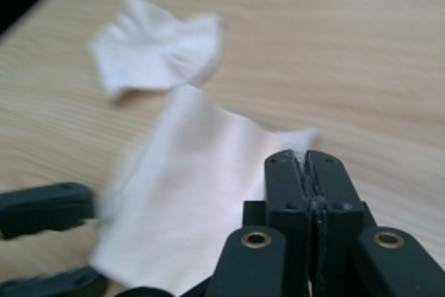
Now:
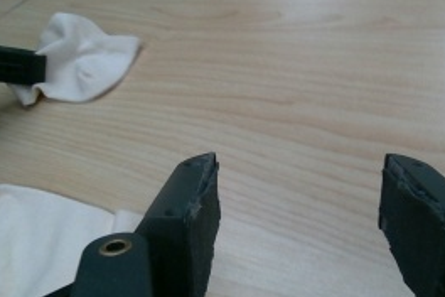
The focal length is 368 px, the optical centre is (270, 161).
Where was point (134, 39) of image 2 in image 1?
[220, 22]
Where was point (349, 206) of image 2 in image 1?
out of view
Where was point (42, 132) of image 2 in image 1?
[139, 129]
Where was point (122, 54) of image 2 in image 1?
[209, 40]
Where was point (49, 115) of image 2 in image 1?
[143, 110]
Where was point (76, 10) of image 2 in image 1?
out of view
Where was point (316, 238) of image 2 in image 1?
out of view
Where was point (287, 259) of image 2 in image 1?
hidden
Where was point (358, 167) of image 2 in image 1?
out of view
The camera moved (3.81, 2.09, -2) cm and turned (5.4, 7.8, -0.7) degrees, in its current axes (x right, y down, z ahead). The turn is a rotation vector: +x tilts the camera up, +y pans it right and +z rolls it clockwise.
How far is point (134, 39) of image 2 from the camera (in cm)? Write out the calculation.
Match in image 1: (220, 22)
Lens distortion: small
Without the rotation = (220, 22) rotated by (-5.4, -7.8, 0.7) degrees = (172, 56)
Parallax in x = 172 - 134 = 38 px
Pixels from centre = 172 - 270 = -98 px
Depth = (focal length * move right - pixels from centre * move ahead) / parallax = (368 * 3.81 - (-98) * (-2)) / 38 = (1402.08 - 196) / 38 = 1206.08 / 38 = 31.7 cm
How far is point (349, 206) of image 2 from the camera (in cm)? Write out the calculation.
Match in image 1: out of view, so can't triangulate
Depth ~ 17.2 cm
